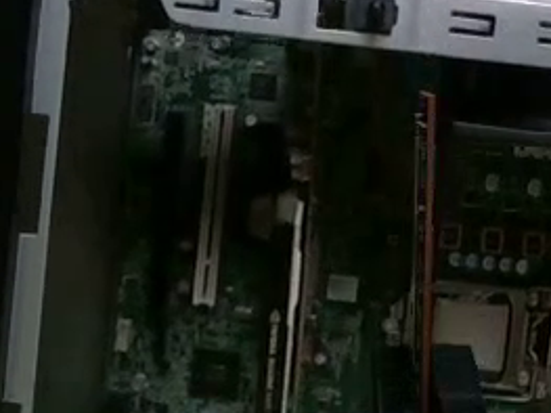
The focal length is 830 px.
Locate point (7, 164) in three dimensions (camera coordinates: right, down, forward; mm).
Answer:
(-68, -11, 217)

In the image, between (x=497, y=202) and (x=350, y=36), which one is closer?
(x=350, y=36)

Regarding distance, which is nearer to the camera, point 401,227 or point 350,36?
point 350,36

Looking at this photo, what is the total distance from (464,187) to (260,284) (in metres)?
0.099

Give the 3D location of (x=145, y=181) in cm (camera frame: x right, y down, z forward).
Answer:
(-5.6, -1.2, 37.2)

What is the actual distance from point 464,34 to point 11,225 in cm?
12.5

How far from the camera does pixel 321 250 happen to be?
37.2cm

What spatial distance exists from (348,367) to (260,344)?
41 millimetres

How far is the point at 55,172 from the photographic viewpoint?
222 mm

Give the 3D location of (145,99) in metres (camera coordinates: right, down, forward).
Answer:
(-0.057, -0.048, 0.369)

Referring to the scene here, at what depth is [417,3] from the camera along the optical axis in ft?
0.654

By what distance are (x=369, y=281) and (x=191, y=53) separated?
0.128 m

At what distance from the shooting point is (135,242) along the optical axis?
37.7 centimetres

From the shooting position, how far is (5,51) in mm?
213

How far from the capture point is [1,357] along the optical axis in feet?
0.741

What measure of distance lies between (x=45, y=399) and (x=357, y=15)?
0.463 feet

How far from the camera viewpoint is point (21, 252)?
22.4 cm

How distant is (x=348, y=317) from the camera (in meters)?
0.375

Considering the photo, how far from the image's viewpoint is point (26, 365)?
0.228 m

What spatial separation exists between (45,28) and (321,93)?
16.6 centimetres
